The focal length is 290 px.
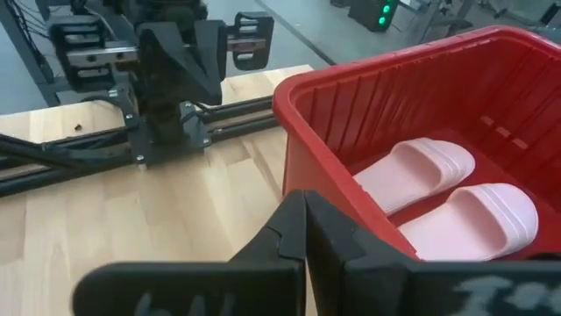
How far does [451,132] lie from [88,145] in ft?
2.213

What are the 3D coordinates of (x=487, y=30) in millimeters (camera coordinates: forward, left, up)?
(442, -326, 198)

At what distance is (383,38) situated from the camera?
3.364m

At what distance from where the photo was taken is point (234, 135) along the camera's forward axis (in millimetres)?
547

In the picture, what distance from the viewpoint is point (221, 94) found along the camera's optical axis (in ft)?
0.712

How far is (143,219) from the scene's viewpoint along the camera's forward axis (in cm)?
41.0

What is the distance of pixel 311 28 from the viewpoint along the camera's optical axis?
3.279 m

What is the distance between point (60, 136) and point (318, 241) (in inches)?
22.35

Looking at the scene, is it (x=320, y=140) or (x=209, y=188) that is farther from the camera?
(x=209, y=188)

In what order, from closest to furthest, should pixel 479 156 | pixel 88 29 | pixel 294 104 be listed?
pixel 88 29 < pixel 294 104 < pixel 479 156

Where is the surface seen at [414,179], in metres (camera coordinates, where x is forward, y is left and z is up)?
(0.460, -0.217, -0.036)

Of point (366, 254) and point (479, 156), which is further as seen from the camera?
point (479, 156)

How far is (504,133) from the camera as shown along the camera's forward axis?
50.6 cm

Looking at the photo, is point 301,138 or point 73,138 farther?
point 73,138

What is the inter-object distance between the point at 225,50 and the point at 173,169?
0.907ft

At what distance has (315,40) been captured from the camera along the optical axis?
307.9cm

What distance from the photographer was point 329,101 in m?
0.361

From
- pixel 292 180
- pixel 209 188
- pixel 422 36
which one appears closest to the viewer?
pixel 292 180

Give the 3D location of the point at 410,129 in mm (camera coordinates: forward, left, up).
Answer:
(519, -239, 51)

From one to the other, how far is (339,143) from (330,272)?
378mm

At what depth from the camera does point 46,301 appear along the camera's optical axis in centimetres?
32.5

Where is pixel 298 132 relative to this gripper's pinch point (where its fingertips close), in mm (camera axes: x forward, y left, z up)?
(164, -7, 42)

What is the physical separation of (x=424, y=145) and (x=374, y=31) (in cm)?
352.5

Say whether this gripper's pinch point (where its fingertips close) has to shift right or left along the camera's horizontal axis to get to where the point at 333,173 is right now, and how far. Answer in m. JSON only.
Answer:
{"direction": "right", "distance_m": 0.035}

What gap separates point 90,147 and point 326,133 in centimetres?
38.3

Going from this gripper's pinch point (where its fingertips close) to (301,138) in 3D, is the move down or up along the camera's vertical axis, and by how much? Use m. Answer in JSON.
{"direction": "up", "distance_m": 0.036}

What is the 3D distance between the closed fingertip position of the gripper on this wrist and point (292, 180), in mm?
264
